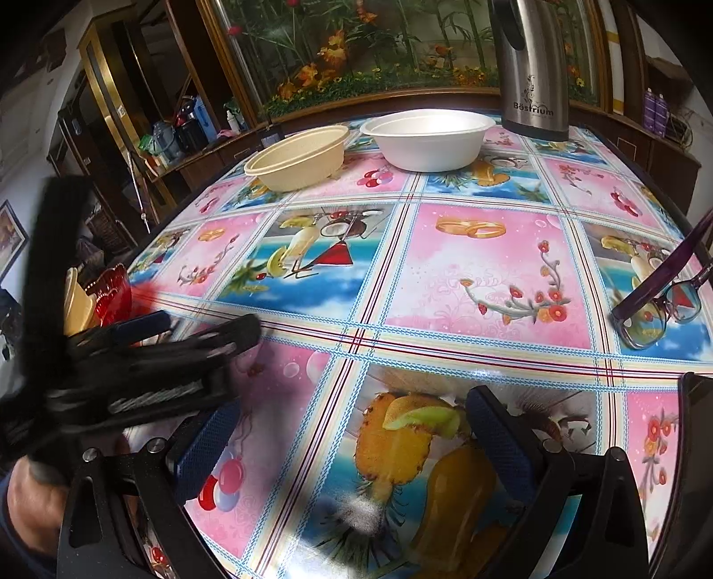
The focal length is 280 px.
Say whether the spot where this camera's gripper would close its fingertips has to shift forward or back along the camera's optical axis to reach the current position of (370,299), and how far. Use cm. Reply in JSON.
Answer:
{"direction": "forward", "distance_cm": 3.9}

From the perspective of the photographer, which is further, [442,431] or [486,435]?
[442,431]

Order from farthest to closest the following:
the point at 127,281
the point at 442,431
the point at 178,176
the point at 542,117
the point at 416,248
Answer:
the point at 178,176 → the point at 542,117 → the point at 127,281 → the point at 416,248 → the point at 442,431

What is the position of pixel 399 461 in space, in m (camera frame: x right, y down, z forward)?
(0.020, 0.067, 0.104)

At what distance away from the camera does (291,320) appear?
0.570ft

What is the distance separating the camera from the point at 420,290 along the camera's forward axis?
0.16 metres

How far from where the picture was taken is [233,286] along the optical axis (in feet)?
0.71

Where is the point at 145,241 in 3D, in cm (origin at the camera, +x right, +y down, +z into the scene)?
(-39.7, -12.8, 40.6)

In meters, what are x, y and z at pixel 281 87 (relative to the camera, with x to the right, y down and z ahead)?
(-0.373, -1.162, 1.057)

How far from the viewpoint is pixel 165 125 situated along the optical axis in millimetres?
1203

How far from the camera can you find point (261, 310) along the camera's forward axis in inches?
7.39

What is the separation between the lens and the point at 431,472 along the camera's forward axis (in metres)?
0.10

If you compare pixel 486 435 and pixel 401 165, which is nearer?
pixel 486 435

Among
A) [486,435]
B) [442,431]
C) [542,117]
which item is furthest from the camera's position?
[542,117]

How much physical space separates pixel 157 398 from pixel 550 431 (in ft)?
0.54

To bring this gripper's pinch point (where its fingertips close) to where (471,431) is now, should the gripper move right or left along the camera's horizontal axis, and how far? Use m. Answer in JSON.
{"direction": "right", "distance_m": 0.051}

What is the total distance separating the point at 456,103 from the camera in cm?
86.0

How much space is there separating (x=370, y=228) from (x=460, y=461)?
179mm

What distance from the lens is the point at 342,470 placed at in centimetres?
10.7

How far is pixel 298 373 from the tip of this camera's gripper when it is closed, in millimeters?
35

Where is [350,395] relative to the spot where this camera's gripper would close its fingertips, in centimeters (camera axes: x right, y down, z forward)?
(-0.2, 0.7, 0.2)

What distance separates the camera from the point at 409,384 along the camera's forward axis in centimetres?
12.7

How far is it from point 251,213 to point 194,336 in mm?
238

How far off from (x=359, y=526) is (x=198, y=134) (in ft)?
6.40

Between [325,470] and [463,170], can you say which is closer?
[325,470]

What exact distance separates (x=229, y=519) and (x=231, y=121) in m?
1.74

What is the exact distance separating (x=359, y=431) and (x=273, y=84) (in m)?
1.62
